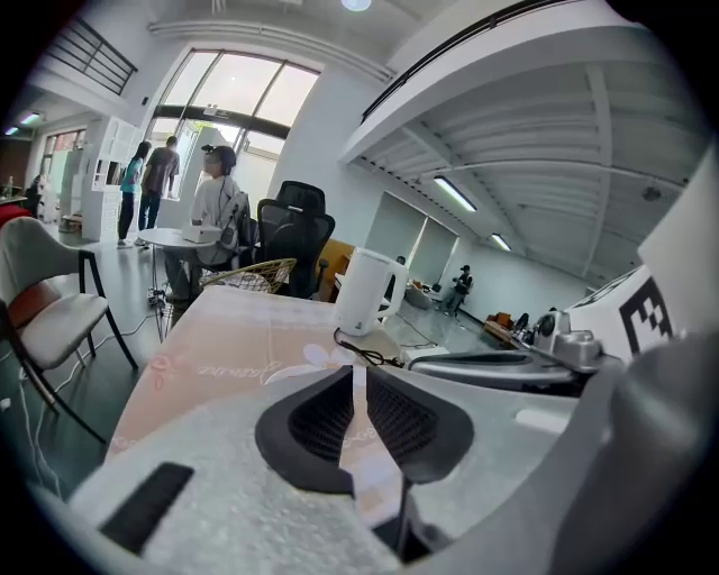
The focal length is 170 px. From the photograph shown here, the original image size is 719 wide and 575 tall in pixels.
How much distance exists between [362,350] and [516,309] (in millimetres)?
6047

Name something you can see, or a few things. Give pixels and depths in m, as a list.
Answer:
- white electric kettle [365, 290]: 0.488 m

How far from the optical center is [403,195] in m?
4.044

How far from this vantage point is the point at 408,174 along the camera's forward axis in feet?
11.242

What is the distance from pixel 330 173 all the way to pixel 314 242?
2986 mm

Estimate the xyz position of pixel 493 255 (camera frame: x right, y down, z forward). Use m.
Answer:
(4.453, -0.963, 4.771)

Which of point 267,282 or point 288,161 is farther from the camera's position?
point 288,161

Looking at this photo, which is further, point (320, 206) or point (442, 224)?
point (442, 224)

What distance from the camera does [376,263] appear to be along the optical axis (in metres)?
0.466

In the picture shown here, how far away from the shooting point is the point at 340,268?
3918 millimetres

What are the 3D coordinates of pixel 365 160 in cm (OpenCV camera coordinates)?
(12.8, -283.7, 336.3)

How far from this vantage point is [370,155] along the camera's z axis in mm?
3134

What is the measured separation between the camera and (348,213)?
3.704 metres

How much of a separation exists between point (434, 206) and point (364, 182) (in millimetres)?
2243

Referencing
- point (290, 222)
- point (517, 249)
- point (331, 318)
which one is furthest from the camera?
point (517, 249)

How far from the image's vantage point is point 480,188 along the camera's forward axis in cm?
245.9

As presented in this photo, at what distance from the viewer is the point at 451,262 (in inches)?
215.18

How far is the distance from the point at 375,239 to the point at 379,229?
0.885ft
